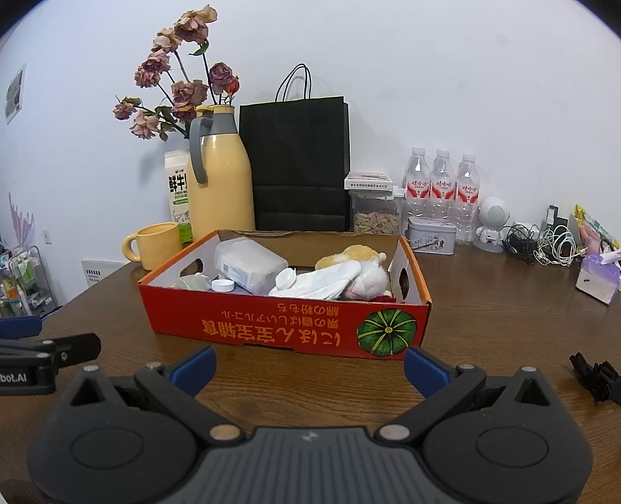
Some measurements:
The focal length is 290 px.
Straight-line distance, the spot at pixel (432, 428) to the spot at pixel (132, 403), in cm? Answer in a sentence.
In the real scene, the spot at pixel (432, 428) and the spot at pixel (132, 403) are separated by 8.7 cm, point to point.

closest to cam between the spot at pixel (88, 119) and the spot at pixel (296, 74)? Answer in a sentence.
The spot at pixel (88, 119) and the spot at pixel (296, 74) differ in depth, and the closer of them is the spot at pixel (296, 74).

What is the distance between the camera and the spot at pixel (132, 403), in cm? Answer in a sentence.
The camera sees the spot at pixel (132, 403) at a depth of 7.3 cm.

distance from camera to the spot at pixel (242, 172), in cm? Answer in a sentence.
The distance between the camera and the spot at pixel (242, 172) comes out to 52.5 cm.

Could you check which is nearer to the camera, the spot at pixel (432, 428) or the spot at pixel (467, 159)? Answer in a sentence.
Between the spot at pixel (432, 428) and the spot at pixel (467, 159), the lens is nearest to the spot at pixel (432, 428).

